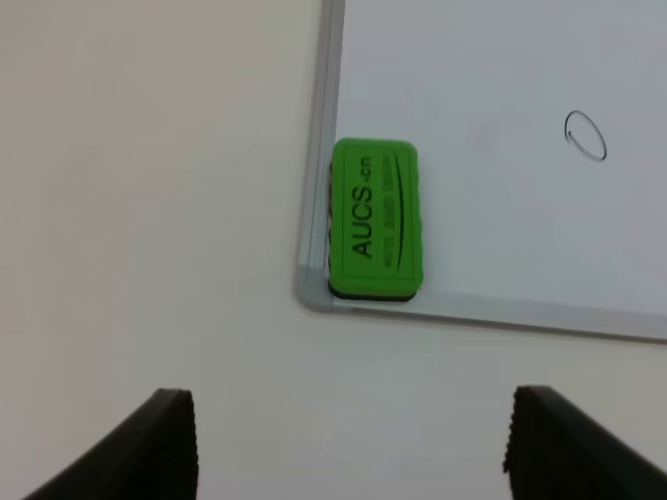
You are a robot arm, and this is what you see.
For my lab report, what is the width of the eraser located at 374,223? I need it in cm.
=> 5.9
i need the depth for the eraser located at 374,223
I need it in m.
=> 0.403
